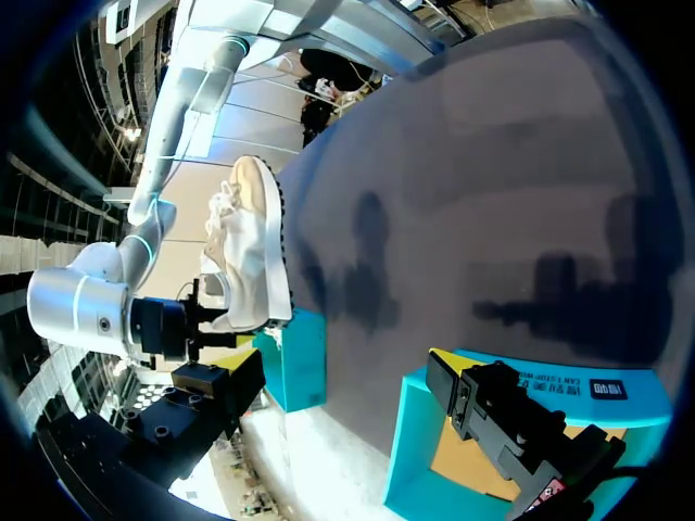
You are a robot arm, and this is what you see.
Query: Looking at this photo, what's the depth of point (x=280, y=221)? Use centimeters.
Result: 31.5 cm
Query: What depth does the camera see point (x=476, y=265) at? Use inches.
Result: 12.5 in
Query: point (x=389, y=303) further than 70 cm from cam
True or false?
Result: false
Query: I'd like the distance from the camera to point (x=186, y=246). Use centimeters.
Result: 194.5 cm
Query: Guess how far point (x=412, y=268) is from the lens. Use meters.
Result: 0.424 m
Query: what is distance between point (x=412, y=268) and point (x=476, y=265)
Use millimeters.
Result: 131 mm
